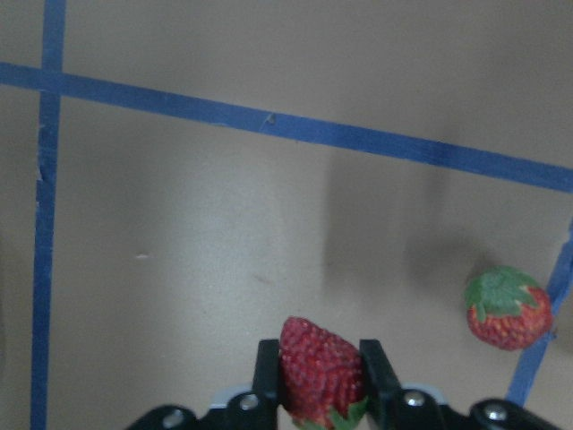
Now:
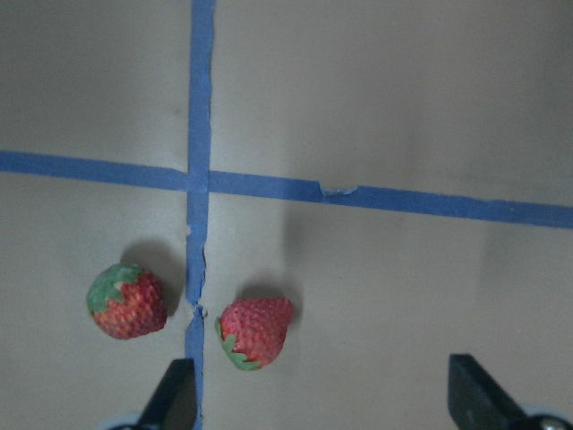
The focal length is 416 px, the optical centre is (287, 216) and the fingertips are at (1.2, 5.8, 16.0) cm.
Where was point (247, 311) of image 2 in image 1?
out of view
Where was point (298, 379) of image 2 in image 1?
out of view
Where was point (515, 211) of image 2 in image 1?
out of view
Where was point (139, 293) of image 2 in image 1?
[542, 301]
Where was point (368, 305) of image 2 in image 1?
out of view
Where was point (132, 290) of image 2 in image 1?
[538, 296]
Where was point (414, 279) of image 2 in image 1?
out of view
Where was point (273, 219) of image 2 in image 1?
out of view
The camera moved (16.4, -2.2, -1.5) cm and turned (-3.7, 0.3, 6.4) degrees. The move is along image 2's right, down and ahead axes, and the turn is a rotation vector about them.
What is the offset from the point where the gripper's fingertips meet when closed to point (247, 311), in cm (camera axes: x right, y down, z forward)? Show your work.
In image 1: out of view, so can't triangulate
Depth ≈ 18.1 cm
Right of the camera = (x - centre x) * depth / focal length = (247 - 287) * 18.1 / 416 = -1.7 cm
Down from the camera = (y - centre y) * depth / focal length = (311 - 216) * 18.1 / 416 = 4.1 cm
From the fingertips = (right, down, depth) - fingertips = (-1.7, 4.1, 18.1) - (1.2, 5.8, 16.0) = (-2.9, -1.7, 2.1) cm
Would closing now pinch that exact spot? no
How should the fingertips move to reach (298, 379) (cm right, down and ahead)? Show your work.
In image 1: out of view, so can't triangulate
Depth ≈ 21.4 cm
Right of the camera = (x - centre x) * depth / focal length = (298 - 287) * 21.4 / 416 = 0.6 cm
Down from the camera = (y - centre y) * depth / focal length = (379 - 216) * 21.4 / 416 = 8.4 cm
From the fingertips = (right, down, depth) - fingertips = (0.6, 8.4, 21.4) - (1.2, 5.8, 16.0) = (-0.6, 2.6, 5.4) cm
Would closing now pinch that exact spot? no
